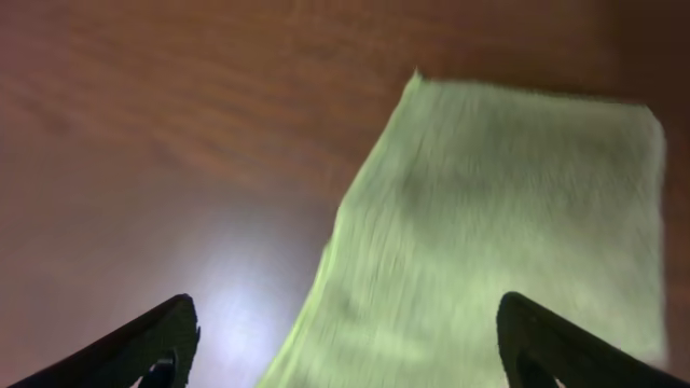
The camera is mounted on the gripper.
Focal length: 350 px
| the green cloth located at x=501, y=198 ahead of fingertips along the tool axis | 11cm |
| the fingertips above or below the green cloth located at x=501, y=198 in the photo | below |
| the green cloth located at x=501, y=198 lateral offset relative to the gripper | 9cm right |
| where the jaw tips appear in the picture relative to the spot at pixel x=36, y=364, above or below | above |
